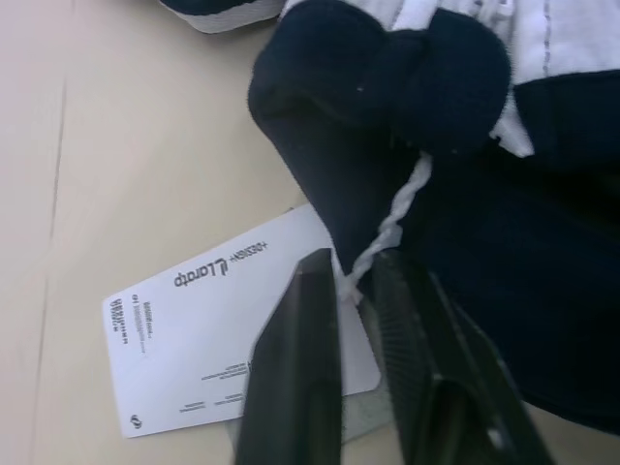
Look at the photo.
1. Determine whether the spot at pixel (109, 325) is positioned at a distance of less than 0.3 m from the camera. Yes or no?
Yes
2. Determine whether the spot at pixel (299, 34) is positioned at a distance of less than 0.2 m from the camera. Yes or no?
Yes
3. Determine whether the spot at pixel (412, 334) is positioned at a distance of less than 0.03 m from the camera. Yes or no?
No
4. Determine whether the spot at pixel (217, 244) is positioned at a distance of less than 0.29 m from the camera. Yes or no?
Yes
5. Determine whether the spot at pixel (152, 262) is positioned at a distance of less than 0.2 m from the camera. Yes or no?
Yes
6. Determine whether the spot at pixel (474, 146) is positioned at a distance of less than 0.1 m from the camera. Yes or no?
Yes
